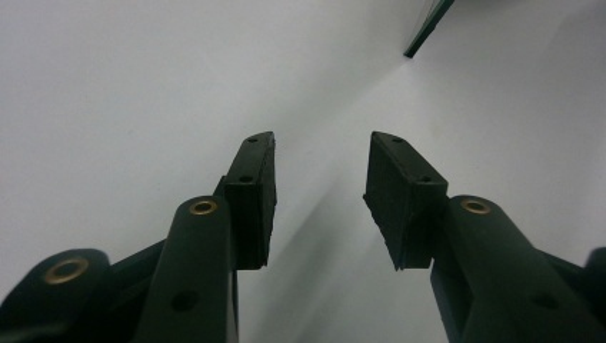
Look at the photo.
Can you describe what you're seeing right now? I see my two dark gripper fingers held apart over a plain pale surface, with part of a thin dark-edged object at the top right.
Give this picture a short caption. Open gripper above a pale surface
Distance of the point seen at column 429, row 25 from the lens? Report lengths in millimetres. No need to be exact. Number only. 174
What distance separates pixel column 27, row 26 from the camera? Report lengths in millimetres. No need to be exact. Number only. 193
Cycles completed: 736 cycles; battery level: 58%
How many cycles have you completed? 736 cycles
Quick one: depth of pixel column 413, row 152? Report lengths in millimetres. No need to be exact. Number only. 92
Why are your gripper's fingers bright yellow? They aren't bright yellow; the gripper's fingers are dark, close to black.
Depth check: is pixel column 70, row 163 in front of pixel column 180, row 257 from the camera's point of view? no
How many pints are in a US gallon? 8 pints
